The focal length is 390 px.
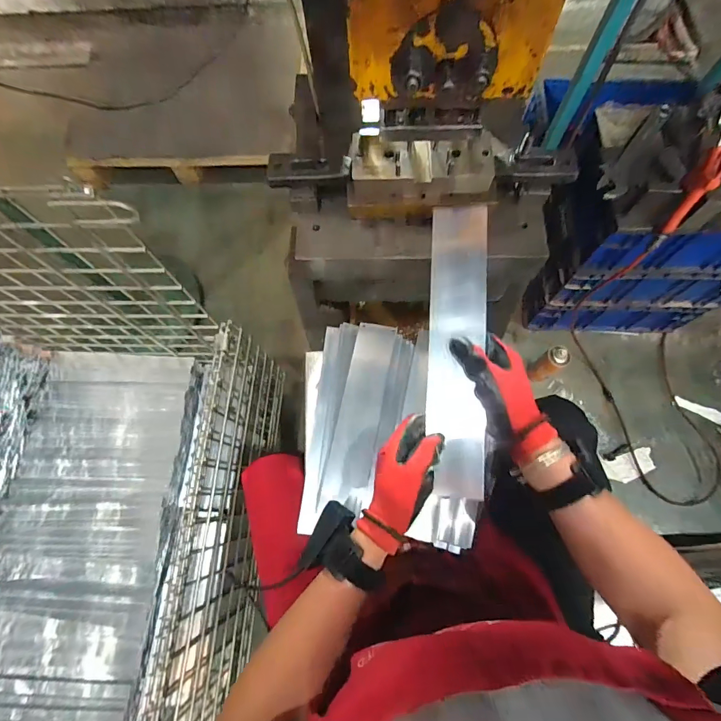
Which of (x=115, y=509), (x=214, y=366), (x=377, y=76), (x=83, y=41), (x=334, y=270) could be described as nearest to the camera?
(x=377, y=76)

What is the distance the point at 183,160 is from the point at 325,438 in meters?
1.29

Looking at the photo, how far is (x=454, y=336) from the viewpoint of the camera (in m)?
0.42

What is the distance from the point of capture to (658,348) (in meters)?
1.21

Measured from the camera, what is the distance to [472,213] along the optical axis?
45.7 centimetres

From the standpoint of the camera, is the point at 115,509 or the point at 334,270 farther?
the point at 115,509

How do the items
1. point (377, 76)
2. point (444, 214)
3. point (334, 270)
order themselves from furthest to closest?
point (334, 270), point (444, 214), point (377, 76)

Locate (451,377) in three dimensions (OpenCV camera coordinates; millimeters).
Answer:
(101, 20, 423)

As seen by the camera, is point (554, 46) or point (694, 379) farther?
point (554, 46)

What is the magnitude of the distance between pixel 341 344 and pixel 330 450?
0.572 ft

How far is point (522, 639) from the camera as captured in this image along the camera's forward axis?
237mm

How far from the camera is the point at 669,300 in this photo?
1.06 m

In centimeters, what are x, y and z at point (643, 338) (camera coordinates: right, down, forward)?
(91.9, -7.1, 122.5)

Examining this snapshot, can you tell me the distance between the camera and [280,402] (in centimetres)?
102.9

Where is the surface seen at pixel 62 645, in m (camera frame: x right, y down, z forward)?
(-0.696, 0.669, 0.904)

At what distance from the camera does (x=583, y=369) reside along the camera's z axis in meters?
1.18

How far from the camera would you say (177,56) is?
1629mm

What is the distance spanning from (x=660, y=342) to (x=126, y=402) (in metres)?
1.62

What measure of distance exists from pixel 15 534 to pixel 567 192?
1479mm

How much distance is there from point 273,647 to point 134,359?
957 millimetres

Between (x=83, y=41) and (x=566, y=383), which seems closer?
(x=566, y=383)

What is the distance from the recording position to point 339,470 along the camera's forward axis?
0.56m

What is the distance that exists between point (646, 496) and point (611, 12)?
1.13 meters
